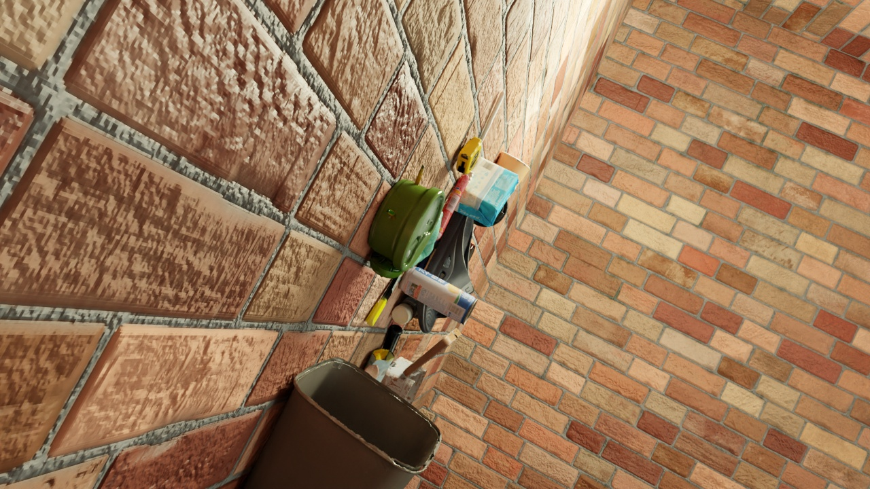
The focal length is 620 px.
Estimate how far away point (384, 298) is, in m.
1.005
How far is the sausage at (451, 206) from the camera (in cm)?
112.3
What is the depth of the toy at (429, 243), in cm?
106.2
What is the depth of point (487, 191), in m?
1.185
